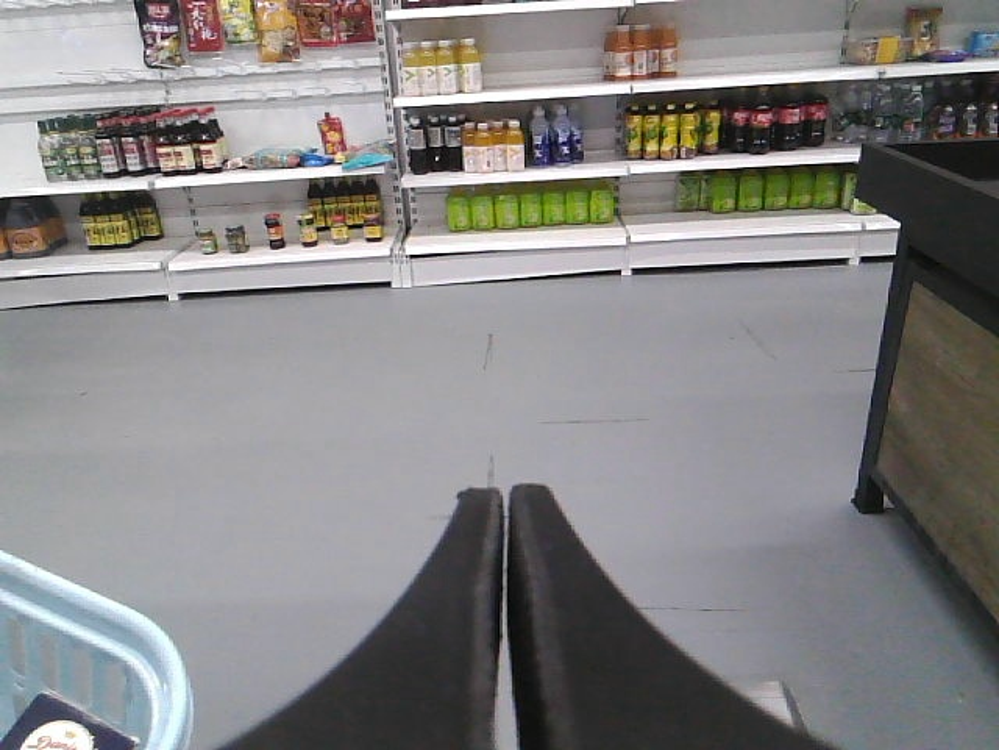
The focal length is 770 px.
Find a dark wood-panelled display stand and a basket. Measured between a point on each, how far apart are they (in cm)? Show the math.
Dark wood-panelled display stand: at (931, 446), depth ≈ 135.2 cm
Basket: at (78, 644), depth ≈ 32.9 cm
Gap across the image ≈ 93.2 cm
Depth gap = 135.2 - 32.9 = 102.3 cm
Total distance = sqrt(gap across the image^2 + depth gap^2) = sqrt(93.2^2 + 102.3^2) = 138.4 cm
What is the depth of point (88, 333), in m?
2.876
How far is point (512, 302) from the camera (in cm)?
291.6
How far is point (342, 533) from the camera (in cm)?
167.8
